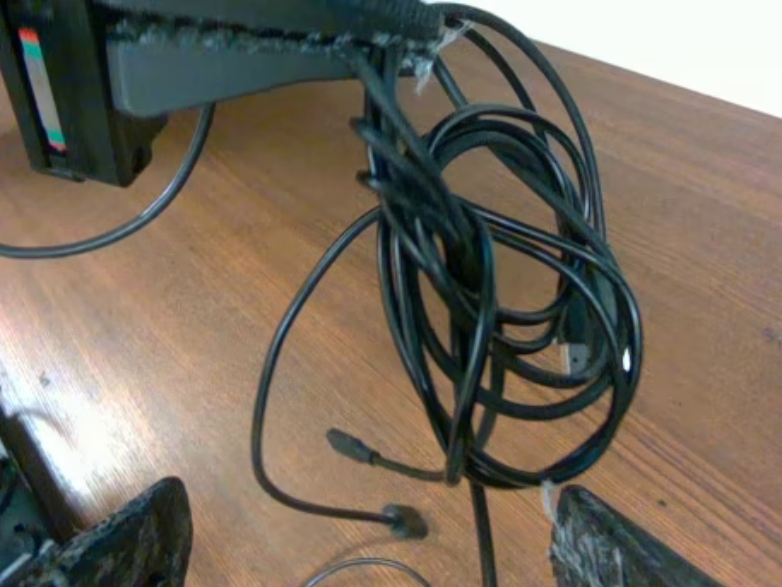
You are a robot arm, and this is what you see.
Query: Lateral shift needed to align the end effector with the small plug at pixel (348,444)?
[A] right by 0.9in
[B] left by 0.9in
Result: B
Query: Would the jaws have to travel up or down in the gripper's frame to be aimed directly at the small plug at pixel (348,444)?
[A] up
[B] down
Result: B
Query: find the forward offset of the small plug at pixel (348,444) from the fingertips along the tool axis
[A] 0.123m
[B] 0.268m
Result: B
